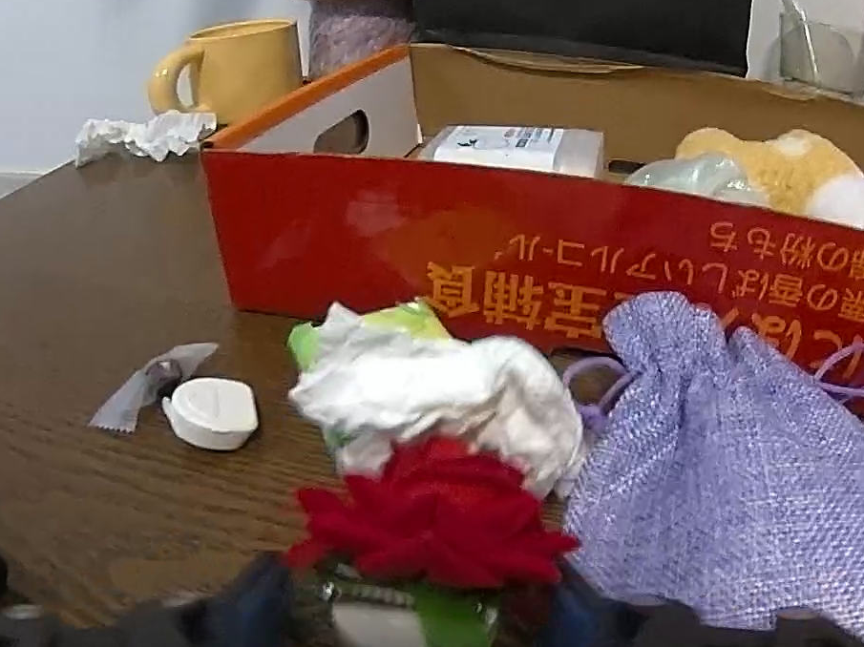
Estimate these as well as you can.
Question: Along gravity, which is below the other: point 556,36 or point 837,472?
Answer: point 837,472

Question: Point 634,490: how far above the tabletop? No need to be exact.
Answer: around 2 cm

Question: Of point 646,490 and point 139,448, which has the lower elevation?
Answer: point 139,448

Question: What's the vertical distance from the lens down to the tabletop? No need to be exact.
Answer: around 15 cm

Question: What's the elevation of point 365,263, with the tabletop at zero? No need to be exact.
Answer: around 3 cm

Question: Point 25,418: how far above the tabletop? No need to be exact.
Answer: around 0 cm

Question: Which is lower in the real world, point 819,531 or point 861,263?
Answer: point 819,531

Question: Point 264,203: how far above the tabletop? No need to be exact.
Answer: around 5 cm

